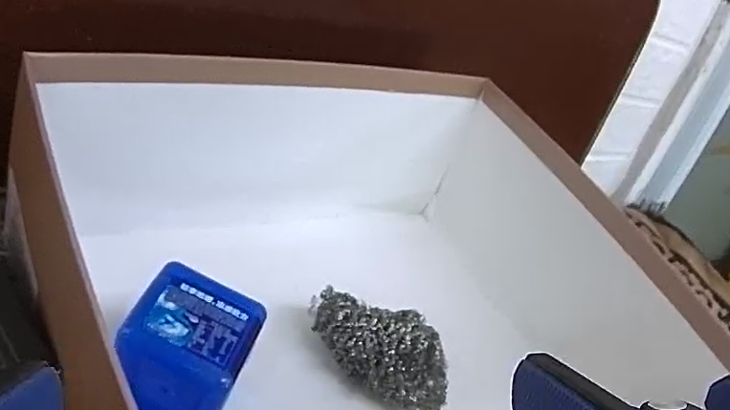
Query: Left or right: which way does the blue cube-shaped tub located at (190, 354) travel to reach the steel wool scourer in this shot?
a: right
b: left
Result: a
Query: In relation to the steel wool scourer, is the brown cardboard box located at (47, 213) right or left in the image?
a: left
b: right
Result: a
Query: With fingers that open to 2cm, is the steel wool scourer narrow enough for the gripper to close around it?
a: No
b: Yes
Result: a
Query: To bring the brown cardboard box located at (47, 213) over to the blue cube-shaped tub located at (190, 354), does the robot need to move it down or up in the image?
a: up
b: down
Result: b
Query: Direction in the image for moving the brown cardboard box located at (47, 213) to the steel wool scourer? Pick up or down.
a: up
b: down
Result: b
